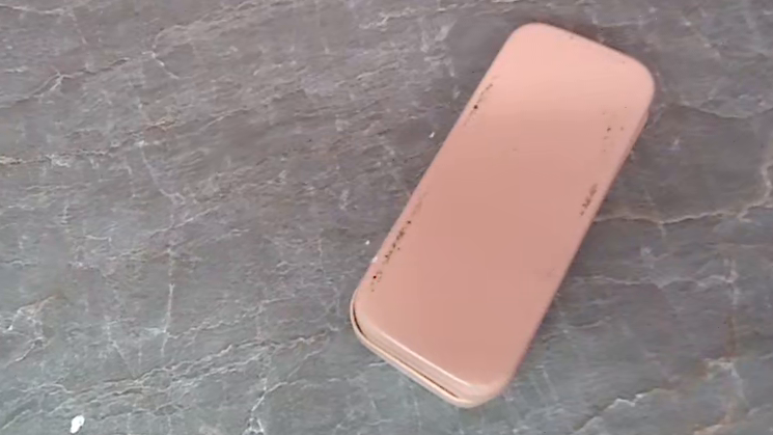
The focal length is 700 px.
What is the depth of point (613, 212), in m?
0.316
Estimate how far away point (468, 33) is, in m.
0.364
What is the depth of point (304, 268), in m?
0.322
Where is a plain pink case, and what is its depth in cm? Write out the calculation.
Position in the image: (468, 268)
Edge pixels: (412, 376), (588, 40)
Apparent size = √((588 − 412)² + (376 − 40)²) = 379 px
Physical size ≈ 16.4 cm
Distance from the camera = focal length × physical size ÷ apparent size = 700 × 16.4 ÷ 379 = 30.3 cm
